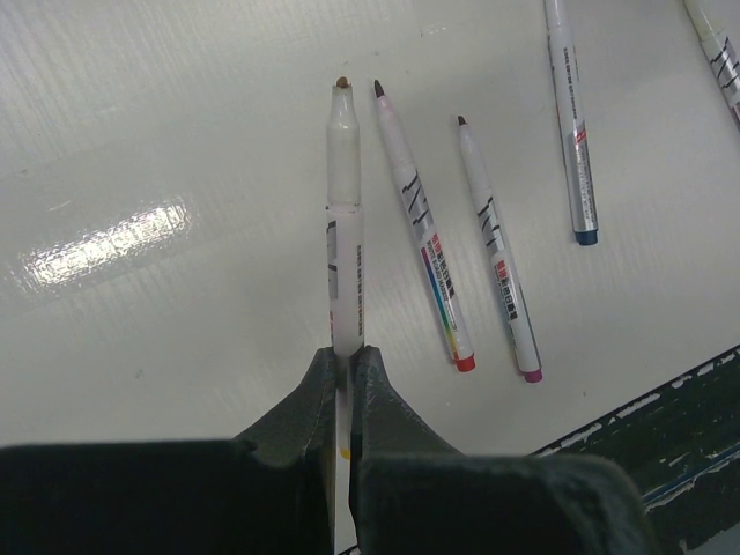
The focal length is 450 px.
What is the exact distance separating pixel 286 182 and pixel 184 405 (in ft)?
0.342

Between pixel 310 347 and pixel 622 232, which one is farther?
pixel 622 232

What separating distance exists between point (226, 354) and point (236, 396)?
2.0 cm

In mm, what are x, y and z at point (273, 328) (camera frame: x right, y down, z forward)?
(-44, 20, 194)

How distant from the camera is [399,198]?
0.197 metres

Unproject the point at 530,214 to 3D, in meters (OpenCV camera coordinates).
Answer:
(0.073, -0.032, 0.213)

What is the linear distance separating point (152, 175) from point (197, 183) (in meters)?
0.017

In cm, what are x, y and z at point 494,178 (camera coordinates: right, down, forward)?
(5.4, -4.7, 20.6)

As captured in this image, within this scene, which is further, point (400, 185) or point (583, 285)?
point (583, 285)

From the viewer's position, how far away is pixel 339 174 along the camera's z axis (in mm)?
113

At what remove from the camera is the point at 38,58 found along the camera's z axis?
0.157m

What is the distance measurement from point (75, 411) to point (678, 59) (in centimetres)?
31.7

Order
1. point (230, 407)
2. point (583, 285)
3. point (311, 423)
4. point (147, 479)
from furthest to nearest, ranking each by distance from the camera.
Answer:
point (583, 285), point (230, 407), point (311, 423), point (147, 479)

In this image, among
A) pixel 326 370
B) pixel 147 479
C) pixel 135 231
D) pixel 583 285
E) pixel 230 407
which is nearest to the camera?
pixel 147 479

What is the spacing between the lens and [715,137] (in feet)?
0.758

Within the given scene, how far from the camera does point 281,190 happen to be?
0.606 ft

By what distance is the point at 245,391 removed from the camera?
197 millimetres

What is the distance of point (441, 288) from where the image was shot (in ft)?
0.660

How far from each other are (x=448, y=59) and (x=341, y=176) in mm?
111

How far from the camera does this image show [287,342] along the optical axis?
197mm

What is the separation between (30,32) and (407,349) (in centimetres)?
18.8

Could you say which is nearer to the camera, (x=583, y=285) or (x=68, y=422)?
(x=68, y=422)

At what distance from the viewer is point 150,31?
0.164 metres
